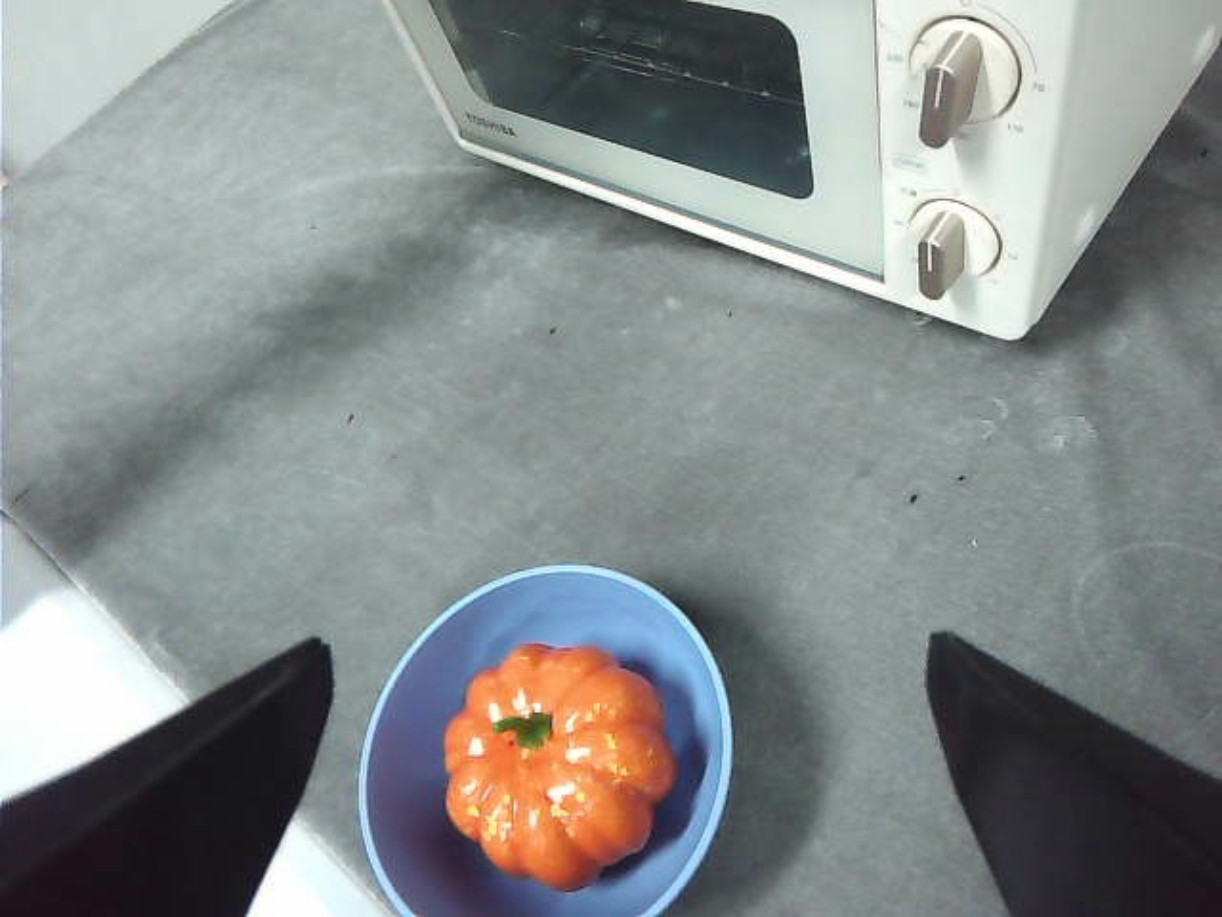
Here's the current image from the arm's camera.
**the orange pumpkin broader than 5 cm
Write 1 for yes and 0 for no.**
1

**Distance from the orange pumpkin at pixel <558, 753> to the bowl at pixel <434, 874>?**
Roughly 6.6 cm.

